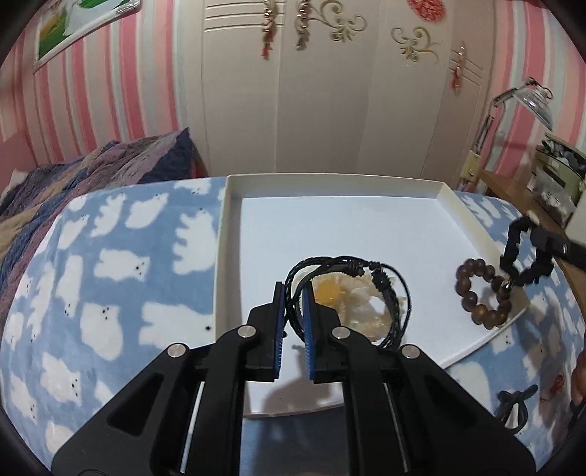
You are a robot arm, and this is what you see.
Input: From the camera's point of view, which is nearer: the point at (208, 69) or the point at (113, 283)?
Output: the point at (113, 283)
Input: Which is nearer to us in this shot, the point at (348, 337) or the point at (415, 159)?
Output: the point at (348, 337)
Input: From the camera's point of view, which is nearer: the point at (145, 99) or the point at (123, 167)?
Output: the point at (123, 167)
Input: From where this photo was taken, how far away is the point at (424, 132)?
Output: 936 mm
